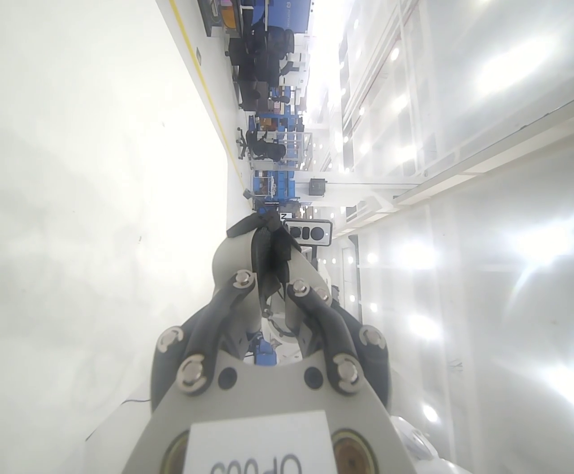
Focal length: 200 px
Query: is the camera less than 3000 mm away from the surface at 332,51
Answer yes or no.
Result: no
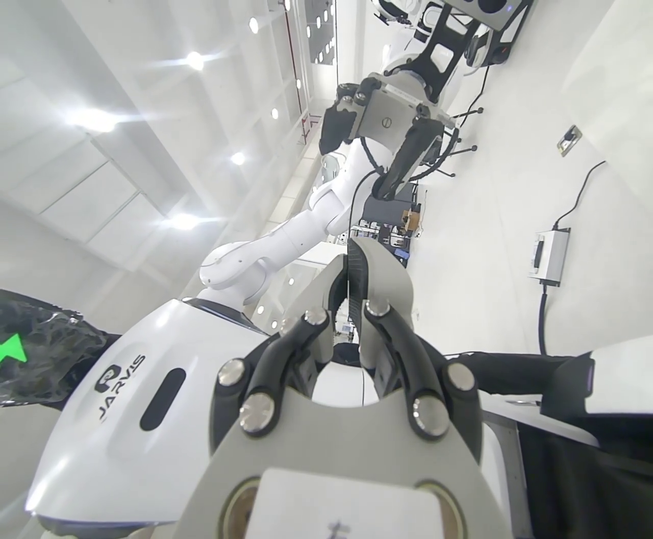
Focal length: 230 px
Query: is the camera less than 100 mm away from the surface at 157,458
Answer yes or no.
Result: no
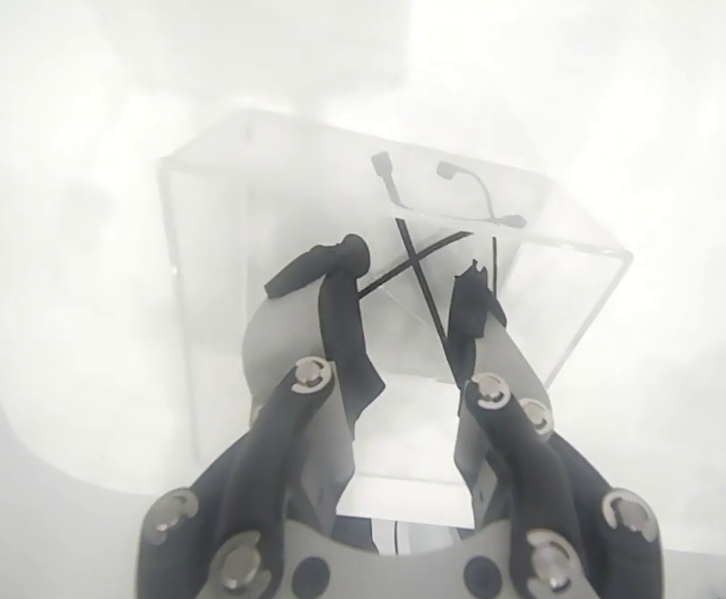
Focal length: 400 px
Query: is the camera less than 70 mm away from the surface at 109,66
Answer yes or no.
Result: no
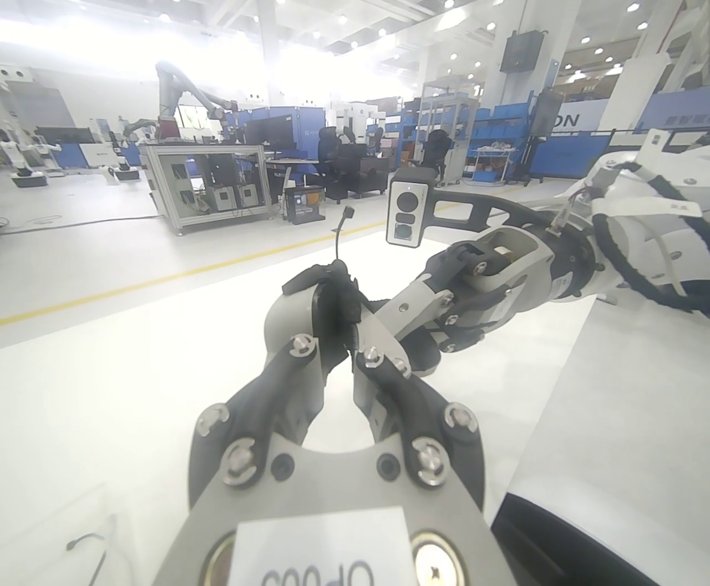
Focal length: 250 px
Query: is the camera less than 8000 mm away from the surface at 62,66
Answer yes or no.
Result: yes
